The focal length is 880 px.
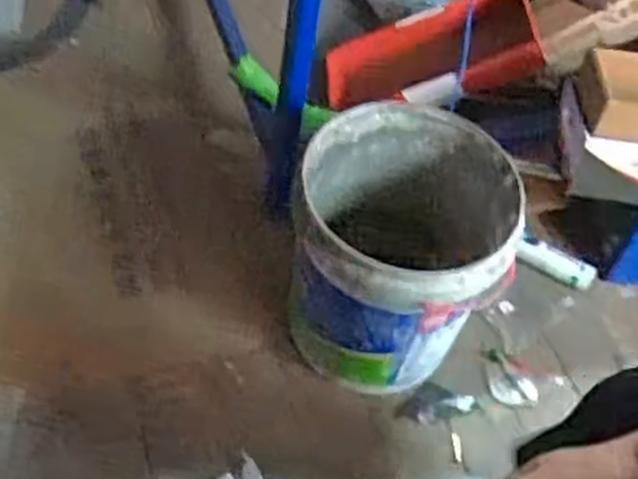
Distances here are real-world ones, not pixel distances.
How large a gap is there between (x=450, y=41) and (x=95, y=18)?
29.98 inches

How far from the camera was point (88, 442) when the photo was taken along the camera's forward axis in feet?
4.221

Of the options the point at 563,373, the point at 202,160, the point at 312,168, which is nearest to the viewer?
the point at 312,168

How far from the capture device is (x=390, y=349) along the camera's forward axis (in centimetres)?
124.5

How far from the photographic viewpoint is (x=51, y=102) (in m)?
1.724

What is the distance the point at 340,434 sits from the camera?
1.356 metres

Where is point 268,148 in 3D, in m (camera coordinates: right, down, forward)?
(-0.092, -0.164, 1.562)

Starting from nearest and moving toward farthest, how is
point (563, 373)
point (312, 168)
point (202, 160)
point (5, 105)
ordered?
1. point (312, 168)
2. point (563, 373)
3. point (202, 160)
4. point (5, 105)

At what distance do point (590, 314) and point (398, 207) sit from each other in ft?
1.332

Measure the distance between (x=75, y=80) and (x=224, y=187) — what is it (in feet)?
1.519

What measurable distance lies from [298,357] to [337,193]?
261 millimetres

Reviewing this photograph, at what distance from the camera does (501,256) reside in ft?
3.720

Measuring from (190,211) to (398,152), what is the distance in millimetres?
415

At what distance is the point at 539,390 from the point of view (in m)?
1.390

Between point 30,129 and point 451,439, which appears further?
point 30,129

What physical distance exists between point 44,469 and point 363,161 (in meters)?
0.640

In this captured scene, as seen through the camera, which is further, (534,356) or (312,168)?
(534,356)

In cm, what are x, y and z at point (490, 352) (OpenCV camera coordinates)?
(26.8, 17.6, 141.2)

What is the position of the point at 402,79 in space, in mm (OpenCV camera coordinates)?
(172, -332, 1802)

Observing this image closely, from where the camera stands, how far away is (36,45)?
183.7 centimetres

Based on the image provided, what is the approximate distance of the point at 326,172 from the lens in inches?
50.56

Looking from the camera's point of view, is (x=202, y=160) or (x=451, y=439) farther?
(x=202, y=160)

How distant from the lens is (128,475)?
1.290m
